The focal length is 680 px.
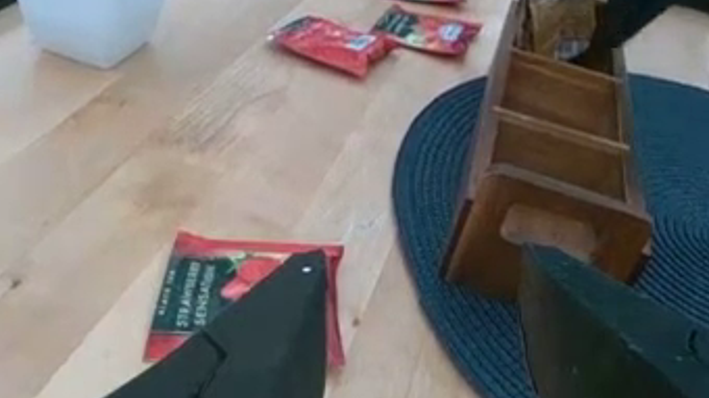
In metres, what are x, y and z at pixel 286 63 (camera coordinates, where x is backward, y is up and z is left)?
(-0.446, 0.091, 0.045)

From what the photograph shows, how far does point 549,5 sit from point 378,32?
0.13m

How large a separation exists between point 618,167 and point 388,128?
0.469 feet

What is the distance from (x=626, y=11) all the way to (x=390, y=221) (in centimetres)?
20.3

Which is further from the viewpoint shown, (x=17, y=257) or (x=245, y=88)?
(x=245, y=88)

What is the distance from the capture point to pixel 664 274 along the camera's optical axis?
34.6 centimetres

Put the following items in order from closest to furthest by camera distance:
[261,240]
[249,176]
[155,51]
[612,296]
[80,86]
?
[612,296] < [261,240] < [249,176] < [80,86] < [155,51]

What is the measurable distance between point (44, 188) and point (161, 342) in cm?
11.0

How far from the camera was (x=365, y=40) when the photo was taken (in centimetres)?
46.5

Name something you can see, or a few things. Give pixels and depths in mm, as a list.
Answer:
- red sachet [203,288]: 288 mm

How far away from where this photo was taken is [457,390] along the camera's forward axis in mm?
274

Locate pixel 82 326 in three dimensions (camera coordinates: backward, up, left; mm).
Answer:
(-268, -49, 106)

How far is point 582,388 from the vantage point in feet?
0.27

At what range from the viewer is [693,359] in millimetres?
68

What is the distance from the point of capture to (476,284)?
1.020 feet

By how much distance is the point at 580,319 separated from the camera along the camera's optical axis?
0.269 ft

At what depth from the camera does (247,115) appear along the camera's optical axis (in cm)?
39.4

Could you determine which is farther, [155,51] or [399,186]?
[155,51]
